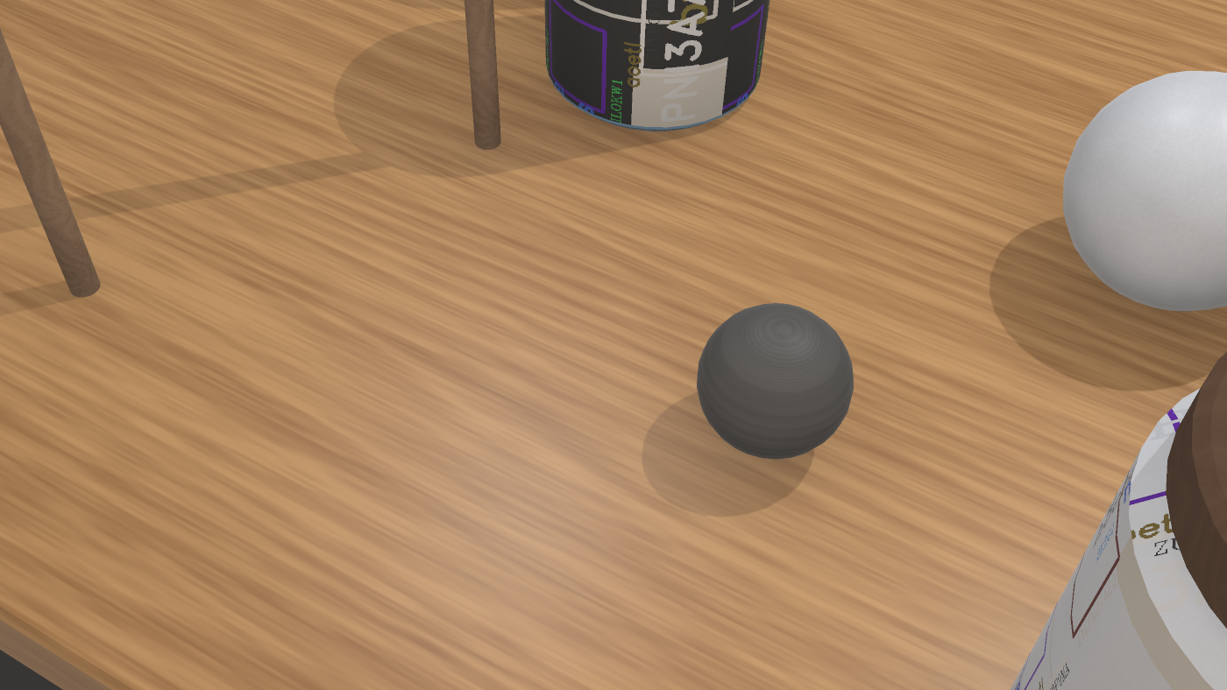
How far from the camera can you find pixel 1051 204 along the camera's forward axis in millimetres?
409

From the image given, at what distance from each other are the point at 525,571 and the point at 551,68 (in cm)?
18.9

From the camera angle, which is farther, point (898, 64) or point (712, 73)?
point (898, 64)

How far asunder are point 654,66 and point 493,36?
51 mm

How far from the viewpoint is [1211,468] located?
0.184 m

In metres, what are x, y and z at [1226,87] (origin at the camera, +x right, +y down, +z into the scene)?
(0.161, -0.068, 0.341)

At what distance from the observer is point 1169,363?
36.5 cm

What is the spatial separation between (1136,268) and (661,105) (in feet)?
0.500

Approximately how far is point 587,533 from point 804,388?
0.213ft

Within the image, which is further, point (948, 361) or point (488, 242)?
point (488, 242)

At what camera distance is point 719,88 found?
16.43 inches

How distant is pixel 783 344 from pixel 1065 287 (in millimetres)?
118

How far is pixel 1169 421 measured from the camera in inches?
8.37

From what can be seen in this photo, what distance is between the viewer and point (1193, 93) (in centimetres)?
34.1

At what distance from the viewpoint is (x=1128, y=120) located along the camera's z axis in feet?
1.138

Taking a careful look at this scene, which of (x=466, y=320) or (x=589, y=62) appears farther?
(x=589, y=62)

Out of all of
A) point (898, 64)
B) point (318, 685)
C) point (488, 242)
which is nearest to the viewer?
point (318, 685)

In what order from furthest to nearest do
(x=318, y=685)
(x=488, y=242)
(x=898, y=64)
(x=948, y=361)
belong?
(x=898, y=64) > (x=488, y=242) > (x=948, y=361) > (x=318, y=685)

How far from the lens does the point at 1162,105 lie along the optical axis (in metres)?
0.342

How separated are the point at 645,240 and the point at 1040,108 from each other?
0.152 m

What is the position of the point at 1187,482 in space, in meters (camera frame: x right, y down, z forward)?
(0.083, 0.020, 0.188)

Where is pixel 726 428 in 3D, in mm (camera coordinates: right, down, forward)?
(28, 21, 322)

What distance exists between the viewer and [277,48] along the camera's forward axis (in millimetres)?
454
